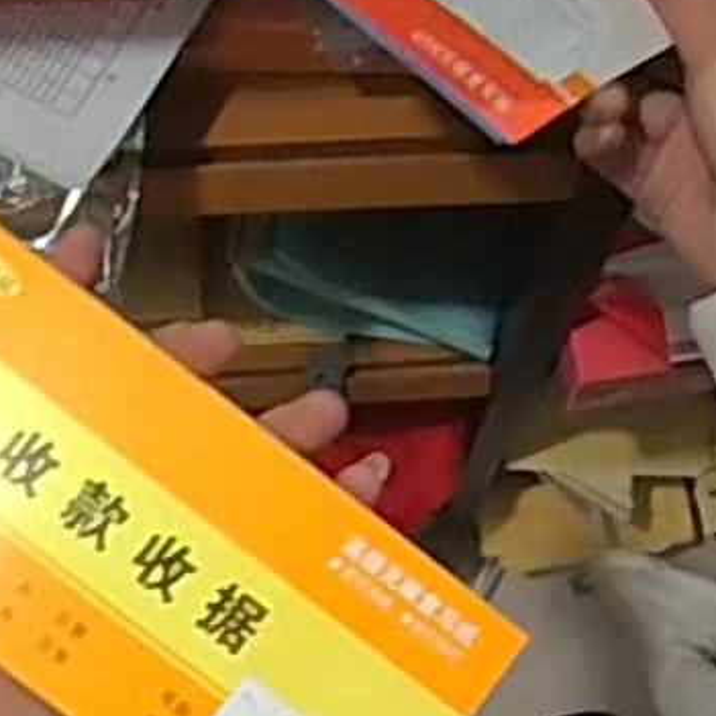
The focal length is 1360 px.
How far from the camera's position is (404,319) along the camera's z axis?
849mm

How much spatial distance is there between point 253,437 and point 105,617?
0.051m

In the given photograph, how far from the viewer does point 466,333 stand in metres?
0.861

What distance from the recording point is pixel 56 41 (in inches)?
21.29

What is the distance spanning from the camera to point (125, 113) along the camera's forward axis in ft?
1.746

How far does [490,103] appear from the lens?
386mm

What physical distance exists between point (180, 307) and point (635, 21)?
0.498 metres

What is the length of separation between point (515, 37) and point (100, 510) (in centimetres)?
19.3

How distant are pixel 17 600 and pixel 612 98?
0.211 metres

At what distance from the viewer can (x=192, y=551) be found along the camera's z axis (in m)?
0.297

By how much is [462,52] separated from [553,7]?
32mm

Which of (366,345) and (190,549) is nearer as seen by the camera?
(190,549)

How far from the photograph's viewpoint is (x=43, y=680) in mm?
290

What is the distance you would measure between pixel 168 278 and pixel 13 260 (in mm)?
546

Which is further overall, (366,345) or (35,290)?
(366,345)

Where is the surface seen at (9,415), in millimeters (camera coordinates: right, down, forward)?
(-77, 13, 297)

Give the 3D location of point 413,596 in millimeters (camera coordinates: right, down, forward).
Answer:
(12, 54, 305)

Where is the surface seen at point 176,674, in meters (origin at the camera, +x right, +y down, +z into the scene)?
(-0.040, 0.069, 0.296)

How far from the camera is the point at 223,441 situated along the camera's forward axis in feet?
0.988

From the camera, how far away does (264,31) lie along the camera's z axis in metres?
0.555
